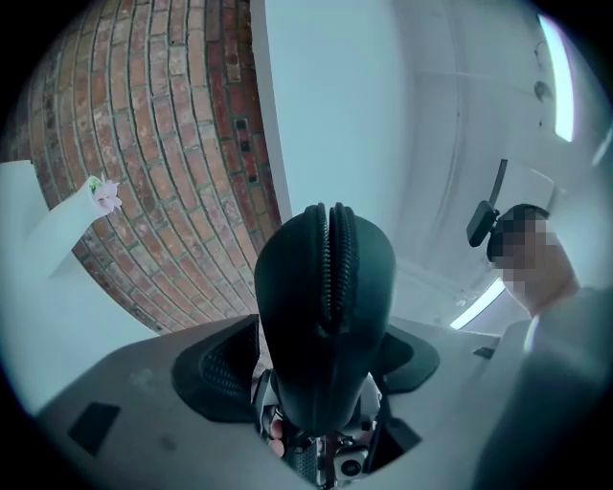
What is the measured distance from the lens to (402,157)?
3.717ft

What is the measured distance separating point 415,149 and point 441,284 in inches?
72.71

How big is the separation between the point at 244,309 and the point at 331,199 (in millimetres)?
722

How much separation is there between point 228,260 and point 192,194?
28.9 cm

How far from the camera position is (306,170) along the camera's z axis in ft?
1.555

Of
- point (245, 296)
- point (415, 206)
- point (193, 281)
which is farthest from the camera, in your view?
point (415, 206)

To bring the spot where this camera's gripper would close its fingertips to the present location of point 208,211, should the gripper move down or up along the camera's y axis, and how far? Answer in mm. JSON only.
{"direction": "up", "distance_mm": 166}

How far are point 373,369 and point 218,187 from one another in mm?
563

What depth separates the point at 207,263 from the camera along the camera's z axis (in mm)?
485

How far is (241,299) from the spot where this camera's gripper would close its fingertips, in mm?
697

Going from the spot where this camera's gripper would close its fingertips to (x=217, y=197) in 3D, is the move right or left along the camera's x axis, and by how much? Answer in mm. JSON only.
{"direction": "left", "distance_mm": 318}

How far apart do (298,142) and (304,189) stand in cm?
16.1

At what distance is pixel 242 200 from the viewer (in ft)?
1.637

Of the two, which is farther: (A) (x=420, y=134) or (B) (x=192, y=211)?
(A) (x=420, y=134)

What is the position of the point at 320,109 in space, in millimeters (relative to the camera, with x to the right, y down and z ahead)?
(37, -467, 393)

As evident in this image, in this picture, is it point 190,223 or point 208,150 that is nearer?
point 208,150

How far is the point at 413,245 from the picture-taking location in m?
1.851

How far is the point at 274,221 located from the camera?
0.638 m

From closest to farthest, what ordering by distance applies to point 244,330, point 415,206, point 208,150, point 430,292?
1. point 244,330
2. point 208,150
3. point 415,206
4. point 430,292

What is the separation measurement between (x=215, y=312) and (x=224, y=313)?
0.176 ft

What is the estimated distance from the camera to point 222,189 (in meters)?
0.432

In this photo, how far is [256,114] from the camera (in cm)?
38.5

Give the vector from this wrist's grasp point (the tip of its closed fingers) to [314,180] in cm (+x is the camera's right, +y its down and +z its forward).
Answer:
(1.1, -29.6, 41.0)

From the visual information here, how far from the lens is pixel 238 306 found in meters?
0.673

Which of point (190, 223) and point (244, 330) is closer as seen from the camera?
point (244, 330)

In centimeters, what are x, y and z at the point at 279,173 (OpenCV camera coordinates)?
(-10.2, -23.8, 45.4)

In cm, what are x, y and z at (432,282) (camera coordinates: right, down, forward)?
(181.7, 57.1, 173.7)
